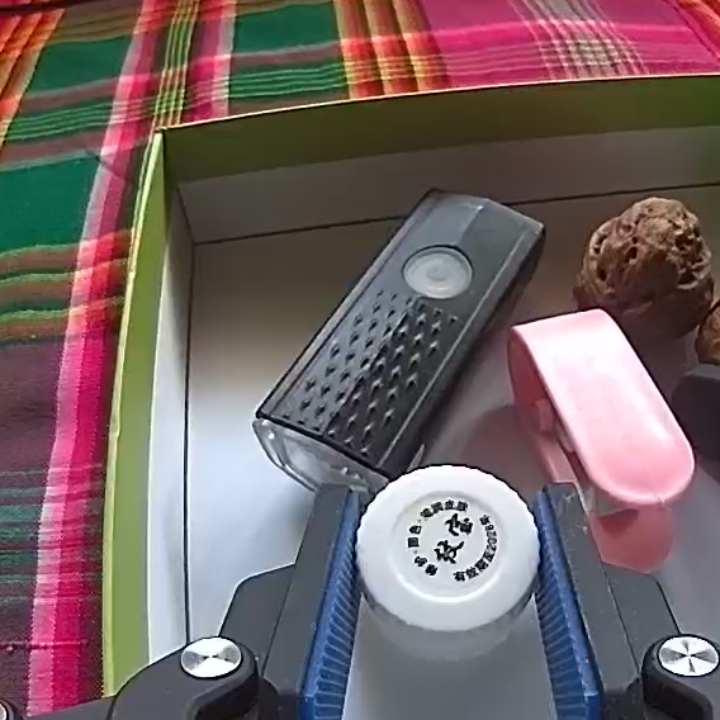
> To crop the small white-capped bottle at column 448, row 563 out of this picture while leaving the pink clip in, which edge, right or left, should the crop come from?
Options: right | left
left
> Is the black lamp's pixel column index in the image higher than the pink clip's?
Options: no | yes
no
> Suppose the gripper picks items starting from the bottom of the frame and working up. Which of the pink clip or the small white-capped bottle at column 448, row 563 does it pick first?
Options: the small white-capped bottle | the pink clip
the small white-capped bottle
